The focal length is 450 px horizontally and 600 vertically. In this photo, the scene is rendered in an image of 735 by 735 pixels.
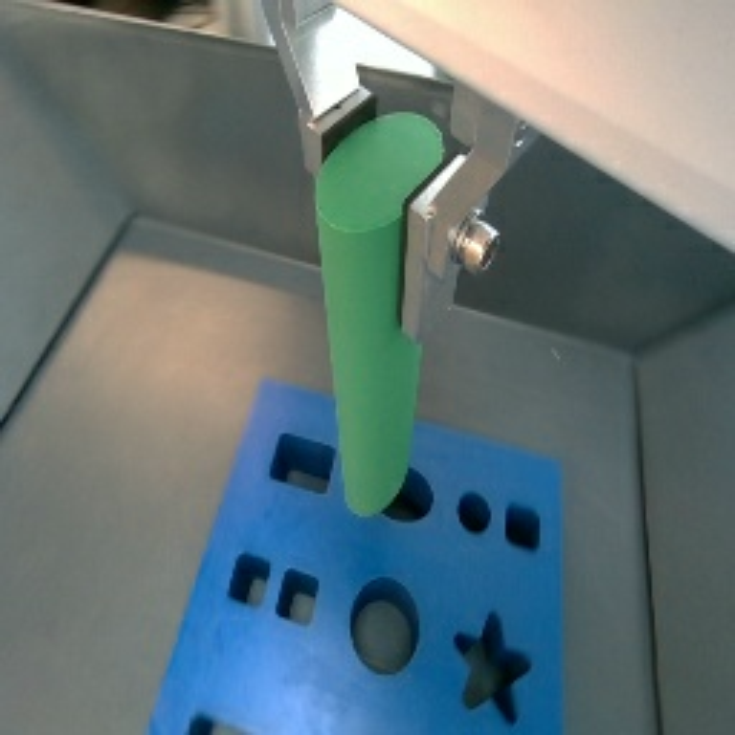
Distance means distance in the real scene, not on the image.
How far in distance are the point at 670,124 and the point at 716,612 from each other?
13.15 inches

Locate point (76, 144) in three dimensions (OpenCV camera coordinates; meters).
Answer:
(-0.296, -0.175, 0.464)

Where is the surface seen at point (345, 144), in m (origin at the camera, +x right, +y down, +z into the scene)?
(-0.004, -0.048, 0.128)

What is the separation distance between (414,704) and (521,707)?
0.202ft

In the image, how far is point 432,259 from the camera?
0.374 ft

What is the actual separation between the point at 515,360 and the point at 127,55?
0.411 metres

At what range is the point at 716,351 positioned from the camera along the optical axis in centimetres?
35.7

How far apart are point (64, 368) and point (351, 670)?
33.4 centimetres

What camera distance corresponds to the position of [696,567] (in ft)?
1.019

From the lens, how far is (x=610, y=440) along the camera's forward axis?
0.386 meters

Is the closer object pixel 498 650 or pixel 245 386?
pixel 498 650

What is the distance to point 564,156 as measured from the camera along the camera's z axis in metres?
0.355

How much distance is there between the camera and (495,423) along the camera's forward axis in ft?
1.286

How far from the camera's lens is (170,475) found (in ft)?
1.208

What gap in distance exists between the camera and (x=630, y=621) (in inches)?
12.75

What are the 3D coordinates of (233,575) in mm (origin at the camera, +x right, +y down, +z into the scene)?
(-81, 102, 290)

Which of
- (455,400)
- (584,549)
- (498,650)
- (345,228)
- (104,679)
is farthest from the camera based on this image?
(455,400)

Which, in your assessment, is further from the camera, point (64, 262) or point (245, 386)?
point (64, 262)

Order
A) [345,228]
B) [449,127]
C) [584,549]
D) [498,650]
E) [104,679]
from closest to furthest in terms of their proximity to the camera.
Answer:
[345,228]
[498,650]
[104,679]
[584,549]
[449,127]

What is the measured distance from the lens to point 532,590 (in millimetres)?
285

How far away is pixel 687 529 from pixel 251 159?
1.403ft

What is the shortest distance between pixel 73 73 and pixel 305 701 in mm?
461

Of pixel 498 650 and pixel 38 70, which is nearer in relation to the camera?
pixel 498 650
